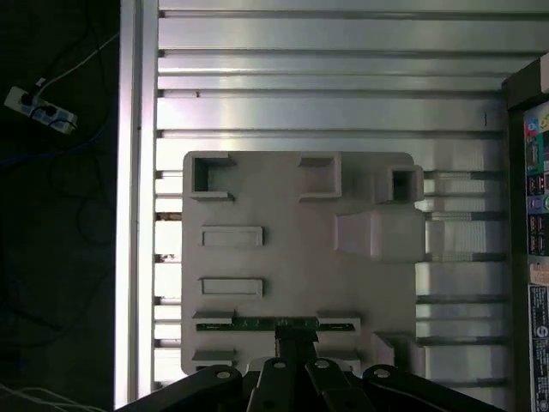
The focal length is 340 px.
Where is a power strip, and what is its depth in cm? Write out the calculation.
Position in the image: (63, 119)
Edges: (36, 120), (45, 101)
Apparent size = √((45 - 36)² + (120 - 101)²) = 21 px
Physical size ≈ 6.9 cm
Distance from the camera = focal length × physical size / apparent size = 340 × 6.9 / 21 = 111.7 cm
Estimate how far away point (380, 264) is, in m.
0.317
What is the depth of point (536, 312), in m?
0.304
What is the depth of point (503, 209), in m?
0.325
